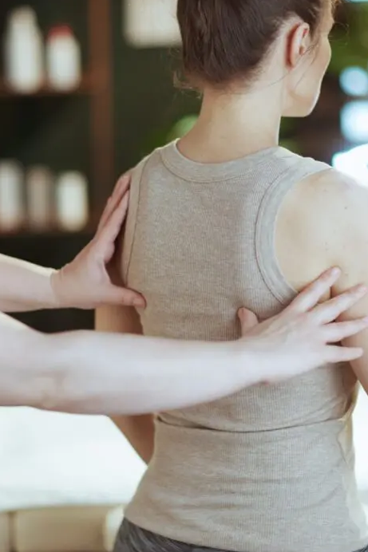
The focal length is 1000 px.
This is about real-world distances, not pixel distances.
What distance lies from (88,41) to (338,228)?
3.35 meters

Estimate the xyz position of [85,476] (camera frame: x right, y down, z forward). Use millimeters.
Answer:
(-200, 407, 2036)

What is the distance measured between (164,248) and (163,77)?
3.13 metres

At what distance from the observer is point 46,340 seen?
41.3 inches

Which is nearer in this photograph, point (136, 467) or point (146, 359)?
point (146, 359)

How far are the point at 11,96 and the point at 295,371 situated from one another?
3228mm

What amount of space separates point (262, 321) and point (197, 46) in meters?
0.35

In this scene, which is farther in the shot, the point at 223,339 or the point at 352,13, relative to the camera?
the point at 352,13

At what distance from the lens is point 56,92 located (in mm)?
3963

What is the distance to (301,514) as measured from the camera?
1210mm

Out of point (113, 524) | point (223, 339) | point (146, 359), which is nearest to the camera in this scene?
point (146, 359)

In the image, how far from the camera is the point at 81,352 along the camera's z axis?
1042 mm

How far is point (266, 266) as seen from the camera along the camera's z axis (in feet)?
3.87

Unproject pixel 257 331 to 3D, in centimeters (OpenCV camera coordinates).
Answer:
(8, 6, 111)

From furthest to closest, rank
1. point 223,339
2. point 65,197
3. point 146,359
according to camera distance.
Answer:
1. point 65,197
2. point 223,339
3. point 146,359

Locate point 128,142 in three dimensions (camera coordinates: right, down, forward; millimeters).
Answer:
(-244, -585, 4372)

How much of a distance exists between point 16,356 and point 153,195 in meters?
0.36

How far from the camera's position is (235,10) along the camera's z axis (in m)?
1.19

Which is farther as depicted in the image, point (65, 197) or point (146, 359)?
point (65, 197)

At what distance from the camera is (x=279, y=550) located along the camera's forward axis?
1.20 metres

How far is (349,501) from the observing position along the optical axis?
126 cm

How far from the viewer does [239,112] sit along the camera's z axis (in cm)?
125

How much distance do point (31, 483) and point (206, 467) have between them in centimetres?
86
